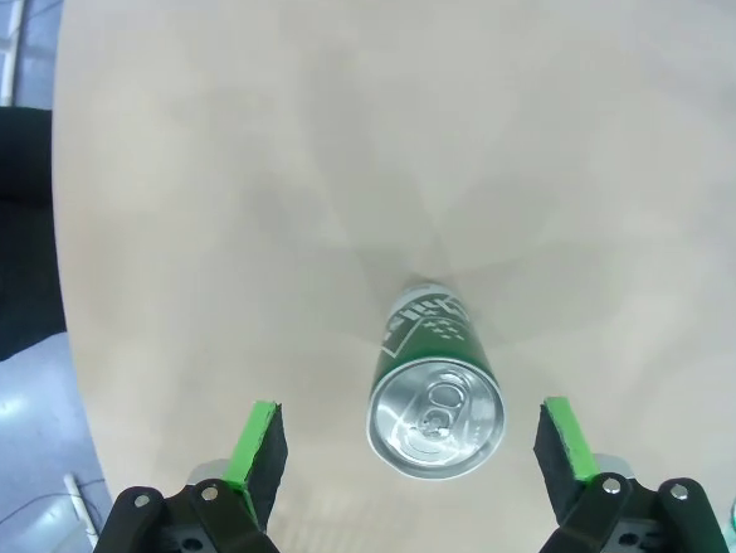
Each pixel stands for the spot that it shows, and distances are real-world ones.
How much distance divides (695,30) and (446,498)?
387mm

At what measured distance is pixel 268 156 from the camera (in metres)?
0.28

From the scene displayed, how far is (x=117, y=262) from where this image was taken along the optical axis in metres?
0.32

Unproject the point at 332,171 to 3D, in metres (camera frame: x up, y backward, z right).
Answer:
(0.065, -0.280, -0.022)

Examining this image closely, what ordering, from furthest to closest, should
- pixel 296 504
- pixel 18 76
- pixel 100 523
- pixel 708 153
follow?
1. pixel 100 523
2. pixel 18 76
3. pixel 296 504
4. pixel 708 153

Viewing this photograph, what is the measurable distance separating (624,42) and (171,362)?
0.39 meters

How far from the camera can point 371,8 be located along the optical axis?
0.26m

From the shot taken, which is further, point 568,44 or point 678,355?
point 678,355

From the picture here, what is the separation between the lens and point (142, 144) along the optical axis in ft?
0.97

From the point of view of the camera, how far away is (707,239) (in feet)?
0.82

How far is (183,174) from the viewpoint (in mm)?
295

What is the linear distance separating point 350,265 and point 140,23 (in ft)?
0.81

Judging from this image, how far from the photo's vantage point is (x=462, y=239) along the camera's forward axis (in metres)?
0.28

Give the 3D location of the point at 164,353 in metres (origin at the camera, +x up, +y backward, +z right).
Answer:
(-0.058, -0.323, -0.156)

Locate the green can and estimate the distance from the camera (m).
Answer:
(434,393), 0.158 m

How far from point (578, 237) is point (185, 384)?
29.8cm

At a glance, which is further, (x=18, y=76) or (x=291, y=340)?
(x=18, y=76)

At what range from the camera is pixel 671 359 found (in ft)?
0.88
